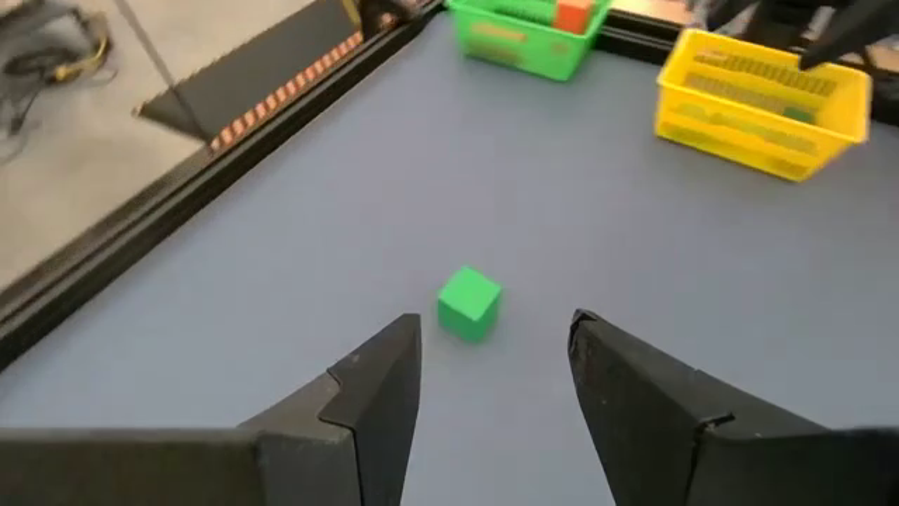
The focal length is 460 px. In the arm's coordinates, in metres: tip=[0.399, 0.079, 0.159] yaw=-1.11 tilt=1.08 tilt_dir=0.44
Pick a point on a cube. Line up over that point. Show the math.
Cube: at (468, 304)
Where the gripper would land: below the picture
Error right in the picture ≈ 0.002 m
Error up in the picture ≈ 0.102 m
Picture right, in the arm's axes = (cos(yaw), sin(yaw)) = (cos(-1.11), sin(-1.11)) = (0.445, -0.896)
Picture up, in the arm's axes = (-sin(yaw), cos(yaw)) = (0.896, 0.445)
Move = error right × picture right + error up × picture up = 0.002 × (0.445, -0.896) + 0.102 × (0.896, 0.445) = (0.092, 0.044) m
New position = tip + move = (0.399, 0.079) + (0.092, 0.044) = (0.491, 0.123) m
Distance to move = √(0.092² + 0.044²) = 0.102 m
Lined up before moving (within 0.02 m)? 0.102 ≥ 0.02, so no
